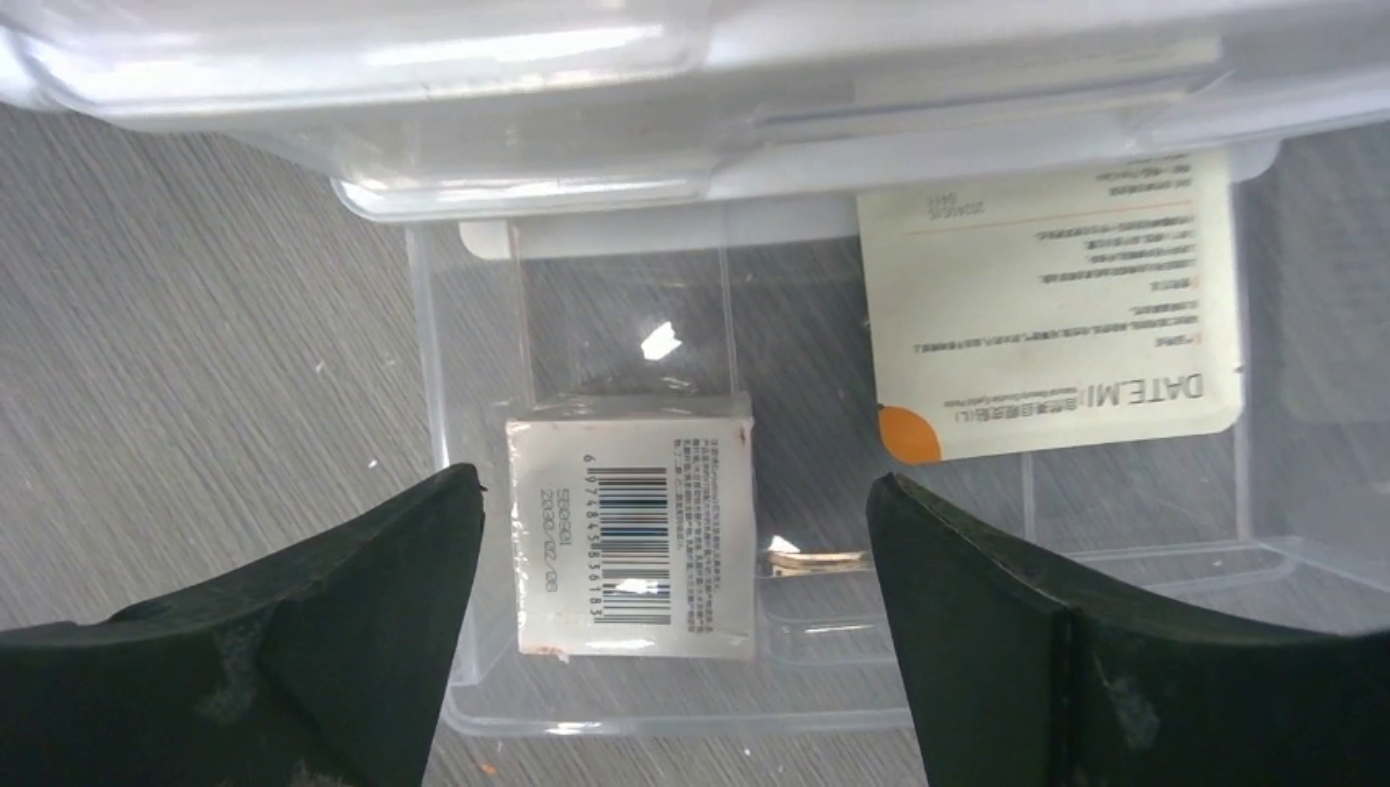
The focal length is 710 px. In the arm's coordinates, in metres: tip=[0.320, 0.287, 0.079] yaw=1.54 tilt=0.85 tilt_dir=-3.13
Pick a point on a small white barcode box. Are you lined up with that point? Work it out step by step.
Small white barcode box: at (635, 540)
Spot straight below the gripper: (674, 482)
Error right in the image ≈ -0.009 m
Error up in the image ≈ -0.013 m
Image right, in the arm's axes = (cos(yaw), sin(yaw)) = (cos(1.54), sin(1.54)) = (0.031, 1.000)
Image up, in the arm's axes = (-sin(yaw), cos(yaw)) = (-1.000, 0.031)
Move = error right * image right + error up * image up = -0.009 * (0.031, 1.000) + (-0.013) * (-1.000, 0.031) = (0.013, -0.009) m
Target = tip + move = (0.320, 0.287) + (0.013, -0.009) = (0.333, 0.278) m
Distance to move = sqrt(0.013^2 + (-0.009)^2) = 0.016 m
Lined up (within 0.02 m)? 0.016 < 0.02, so yes
